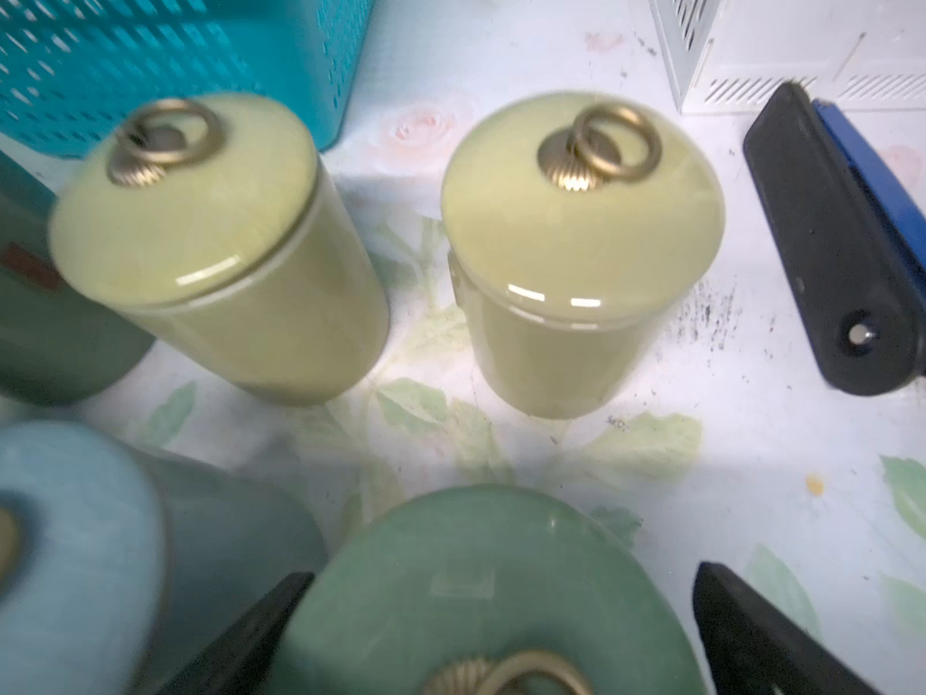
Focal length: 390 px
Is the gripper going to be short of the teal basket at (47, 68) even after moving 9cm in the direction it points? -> Yep.
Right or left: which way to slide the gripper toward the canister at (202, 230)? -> Going by the photo, left.
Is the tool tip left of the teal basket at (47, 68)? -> Nope.
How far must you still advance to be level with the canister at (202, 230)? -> Approx. 5.2cm.
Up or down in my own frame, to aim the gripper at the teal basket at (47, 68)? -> You'd move up.
